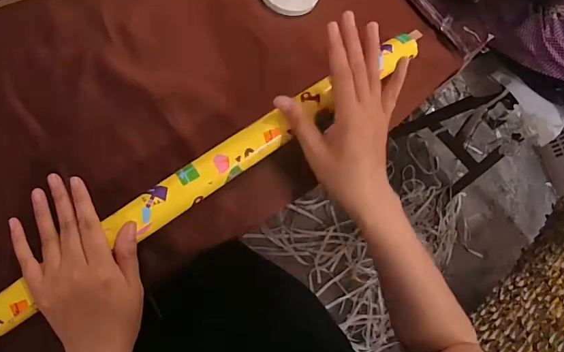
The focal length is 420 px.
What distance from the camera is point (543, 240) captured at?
2.683 feet

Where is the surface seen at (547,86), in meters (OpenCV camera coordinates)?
(0.622, -0.203, 0.820)

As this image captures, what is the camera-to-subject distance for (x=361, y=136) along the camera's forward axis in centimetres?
33.4

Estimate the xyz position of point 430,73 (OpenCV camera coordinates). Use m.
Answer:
(0.172, -0.118, 0.453)

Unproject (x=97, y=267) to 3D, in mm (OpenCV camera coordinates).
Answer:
(-135, 69, 282)

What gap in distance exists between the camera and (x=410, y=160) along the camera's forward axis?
1.29m

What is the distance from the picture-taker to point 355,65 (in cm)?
33.1

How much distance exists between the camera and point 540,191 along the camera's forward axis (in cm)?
141.3

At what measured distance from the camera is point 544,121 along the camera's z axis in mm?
797

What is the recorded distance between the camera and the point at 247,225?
0.38m

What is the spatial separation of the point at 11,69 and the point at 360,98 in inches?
13.06

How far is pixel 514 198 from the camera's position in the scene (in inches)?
53.46

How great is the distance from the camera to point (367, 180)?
1.117 feet
